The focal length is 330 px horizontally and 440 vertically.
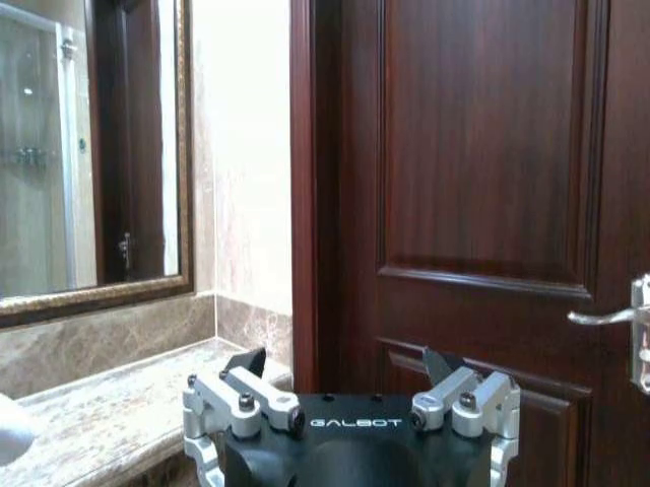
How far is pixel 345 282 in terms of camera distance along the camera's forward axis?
908mm

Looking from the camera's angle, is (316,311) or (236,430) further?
(316,311)

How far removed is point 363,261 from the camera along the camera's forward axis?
0.874 metres

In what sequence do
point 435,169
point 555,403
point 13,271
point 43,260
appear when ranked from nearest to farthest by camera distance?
point 555,403
point 435,169
point 43,260
point 13,271

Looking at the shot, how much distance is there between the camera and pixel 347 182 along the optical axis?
892 millimetres

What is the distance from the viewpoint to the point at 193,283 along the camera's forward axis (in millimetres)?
1050

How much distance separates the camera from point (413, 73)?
77.2 cm

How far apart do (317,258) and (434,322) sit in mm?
307

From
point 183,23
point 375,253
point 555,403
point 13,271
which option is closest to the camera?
point 555,403

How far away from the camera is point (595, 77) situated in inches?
22.39

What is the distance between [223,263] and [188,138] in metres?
0.312

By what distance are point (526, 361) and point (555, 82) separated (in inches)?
15.73

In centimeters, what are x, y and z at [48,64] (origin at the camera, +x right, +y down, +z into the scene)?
(-170.0, -82.7, 199.6)

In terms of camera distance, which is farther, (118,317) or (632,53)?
(118,317)

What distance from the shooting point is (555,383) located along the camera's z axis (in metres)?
0.625

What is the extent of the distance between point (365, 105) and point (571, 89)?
434mm

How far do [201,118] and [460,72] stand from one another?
798 mm

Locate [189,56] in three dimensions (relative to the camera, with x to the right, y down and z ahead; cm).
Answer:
(-42.9, -44.0, 101.3)

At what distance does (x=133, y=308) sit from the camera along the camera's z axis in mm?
910

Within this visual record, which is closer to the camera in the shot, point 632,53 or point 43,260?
point 632,53

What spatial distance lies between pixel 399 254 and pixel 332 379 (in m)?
0.322

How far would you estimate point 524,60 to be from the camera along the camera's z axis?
634 mm

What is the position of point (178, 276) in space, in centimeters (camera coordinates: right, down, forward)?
(-45.8, 6.7, 100.0)
